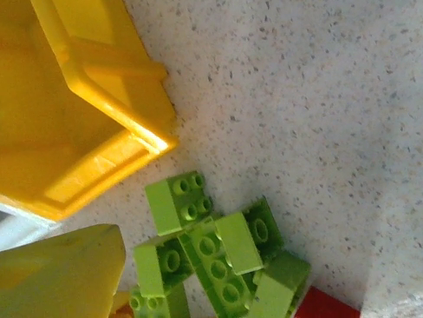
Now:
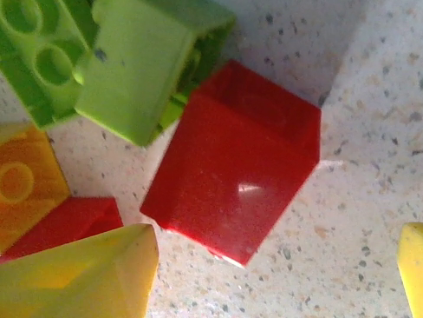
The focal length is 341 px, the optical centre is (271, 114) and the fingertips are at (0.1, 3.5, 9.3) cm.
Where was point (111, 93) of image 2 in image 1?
[261, 315]
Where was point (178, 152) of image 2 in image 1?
out of view
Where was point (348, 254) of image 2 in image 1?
out of view
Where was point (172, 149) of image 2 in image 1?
out of view
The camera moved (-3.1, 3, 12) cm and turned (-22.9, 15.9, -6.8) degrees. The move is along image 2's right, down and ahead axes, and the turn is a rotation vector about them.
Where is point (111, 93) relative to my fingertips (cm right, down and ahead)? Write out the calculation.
Same point in image 1: (261, 315)
Lens distortion: small
With the camera's turn undone = (261, 315) rotated by (22.9, -15.9, 6.8) degrees = (155, 157)
Shift in y = 157 − 93 = 64 px
Pixels from centre = 157 − 114 = 43 px
Depth = (focal length × move down − pixels from centre × move ahead) / shift = (341 × 3 − 43 × 12) / 64 = (1023 − 516) / 64 = 507 / 64 = 7.9 cm
Right of the camera = (x − centre x) × depth / focal length = (111 − 271) × 7.9 / 341 = -3.7 cm
Down from the camera = (y − centre y) × depth / focal length = (93 − 114) × 7.9 / 341 = -0.5 cm
Offset = (right, down, depth) − fingertips = (-3.7, -0.5, 7.9) − (0.1, 3.5, 9.3) = (-3.8, -4.0, -1.4) cm
Would the fingertips close on that exact spot? no
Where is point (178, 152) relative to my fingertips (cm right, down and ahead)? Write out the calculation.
Same point in image 1: out of view, so can't triangulate
Depth by eye ≈ 7.9 cm
Right of the camera = (x − centre x) × depth / focal length = (178 − 271) × 7.9 / 341 = -2.2 cm
Down from the camera = (y − centre y) × depth / focal length = (152 − 114) × 7.9 / 341 = 0.9 cm
Offset = (right, down, depth) − fingertips = (-2.2, 0.9, 7.9) − (0.1, 3.5, 9.3) = (-2.3, -2.6, -1.4) cm
Would the fingertips close on that exact spot? no
